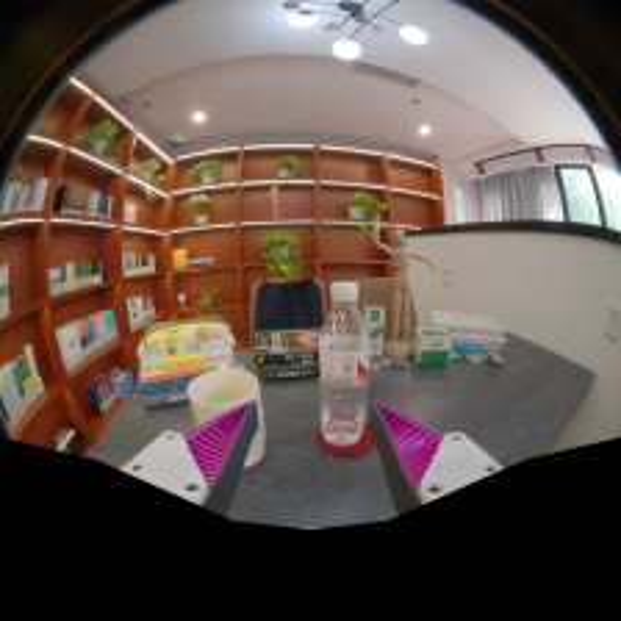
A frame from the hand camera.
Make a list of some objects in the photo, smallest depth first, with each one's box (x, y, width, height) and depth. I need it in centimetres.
clear plastic water bottle: [319, 283, 50, 163]; 26.6 cm
white mug: [189, 369, 77, 100]; 29.0 cm
red round coaster: [319, 424, 55, 33]; 29.6 cm
green and white box: [413, 327, 39, 39]; 52.1 cm
green and white box: [363, 305, 22, 53]; 58.6 cm
wooden mannequin figure: [371, 222, 64, 136]; 61.4 cm
green potted plant: [139, 158, 22, 22]; 153.9 cm
green potted plant: [189, 158, 36, 25]; 202.0 cm
green potted plant: [183, 194, 28, 31]; 211.4 cm
green potted plant: [274, 155, 28, 25]; 214.8 cm
wooden bookshelf: [0, 80, 444, 375]; 216.3 cm
green potted plant: [261, 230, 41, 47]; 227.5 cm
green potted plant: [197, 288, 25, 28]; 239.2 cm

